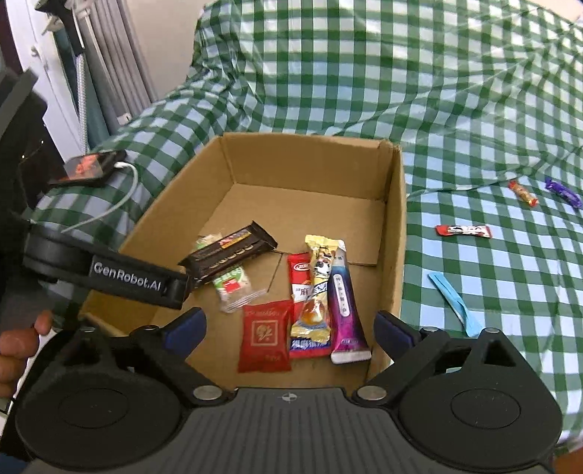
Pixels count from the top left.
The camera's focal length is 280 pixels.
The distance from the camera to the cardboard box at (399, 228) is 25 cm.
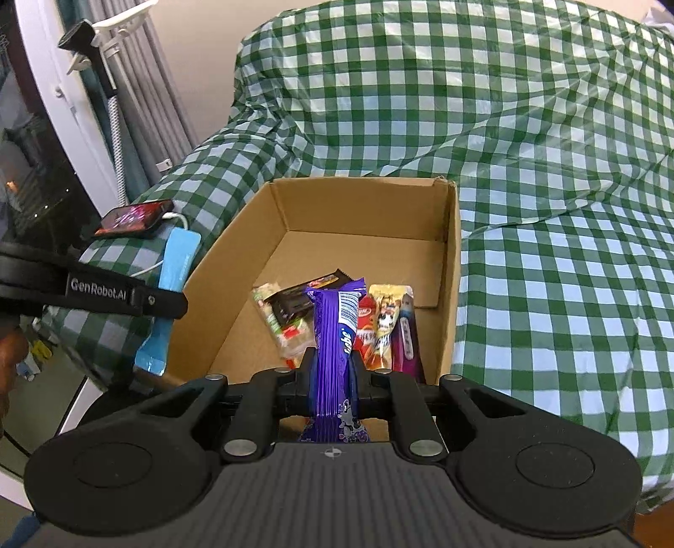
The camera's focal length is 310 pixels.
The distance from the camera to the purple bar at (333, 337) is 14 cm.
